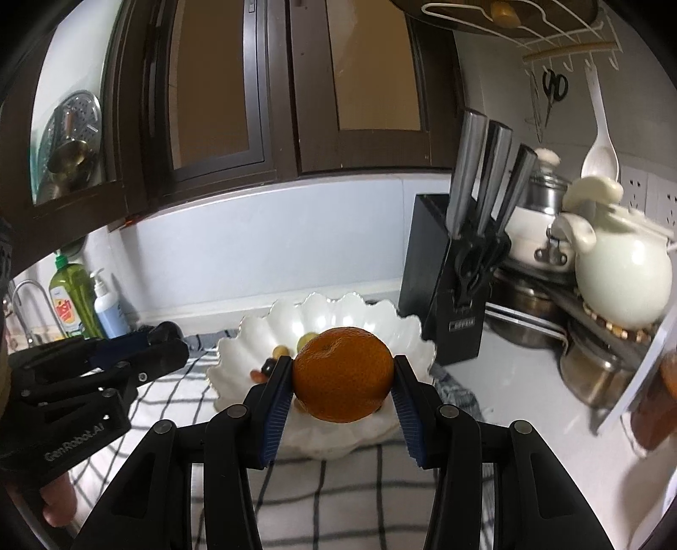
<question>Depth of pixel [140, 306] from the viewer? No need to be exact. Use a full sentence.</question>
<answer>The distance between the lens and pixel [140, 306] is 44 centimetres.</answer>
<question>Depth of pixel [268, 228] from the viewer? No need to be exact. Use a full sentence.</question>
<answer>The distance between the lens and pixel [268, 228] is 42 centimetres.</answer>
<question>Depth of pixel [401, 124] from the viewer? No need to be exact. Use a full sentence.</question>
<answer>The distance between the lens and pixel [401, 124] is 44 centimetres.</answer>
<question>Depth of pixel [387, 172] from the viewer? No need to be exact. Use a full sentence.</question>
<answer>The distance between the lens and pixel [387, 172] is 45 centimetres.</answer>
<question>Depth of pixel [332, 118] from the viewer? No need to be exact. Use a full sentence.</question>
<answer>The distance between the lens and pixel [332, 118] is 41 centimetres.</answer>
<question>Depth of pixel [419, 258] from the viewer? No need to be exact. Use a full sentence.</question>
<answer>The distance between the lens and pixel [419, 258] is 34 centimetres.</answer>
